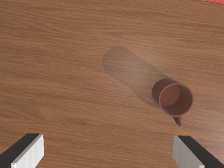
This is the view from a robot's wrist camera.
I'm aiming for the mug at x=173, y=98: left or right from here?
right
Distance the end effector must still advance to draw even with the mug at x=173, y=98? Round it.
approx. 35 centimetres
